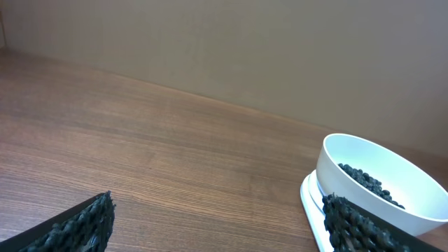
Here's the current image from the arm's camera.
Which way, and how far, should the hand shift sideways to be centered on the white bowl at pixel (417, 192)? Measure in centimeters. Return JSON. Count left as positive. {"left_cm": -28.1}
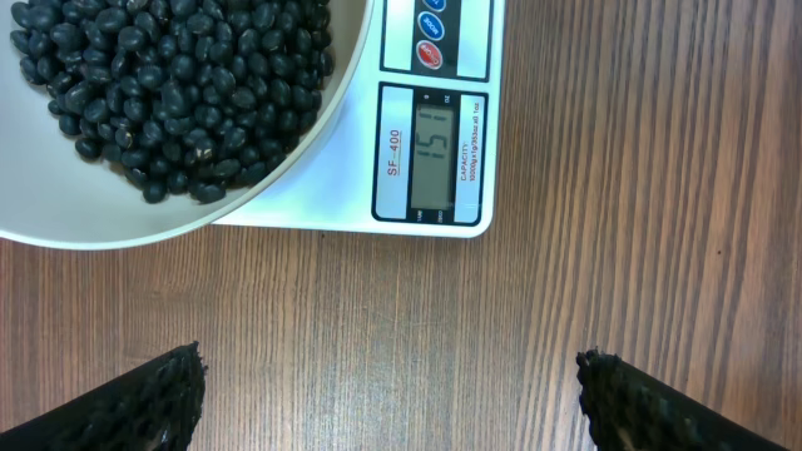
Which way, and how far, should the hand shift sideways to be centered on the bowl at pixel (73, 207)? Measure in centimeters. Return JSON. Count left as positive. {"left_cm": 11.8}
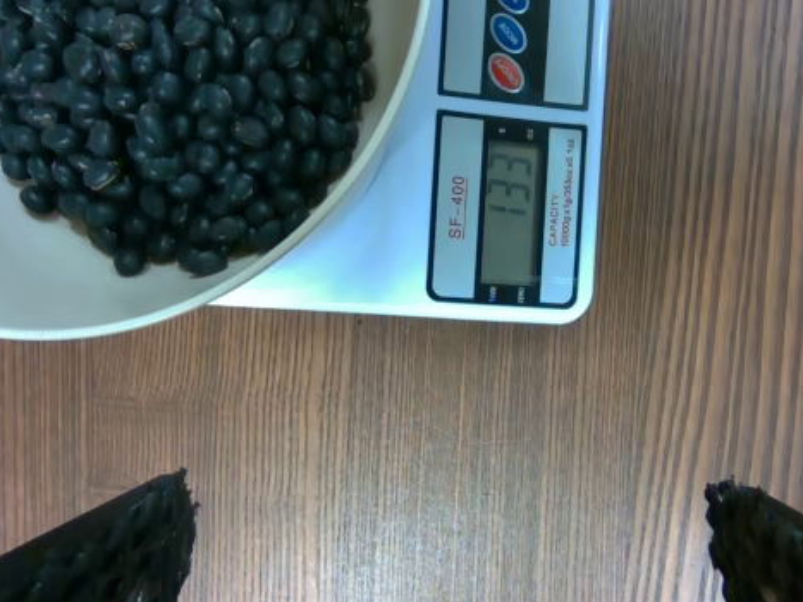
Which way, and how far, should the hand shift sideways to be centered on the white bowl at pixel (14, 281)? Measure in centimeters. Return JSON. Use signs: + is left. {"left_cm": 11.7}
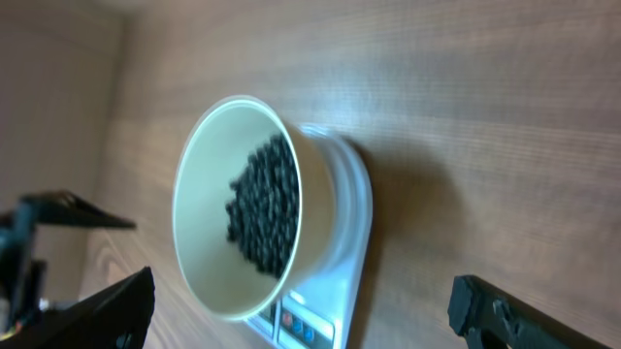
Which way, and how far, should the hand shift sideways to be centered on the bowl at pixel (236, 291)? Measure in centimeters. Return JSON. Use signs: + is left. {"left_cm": 6.1}
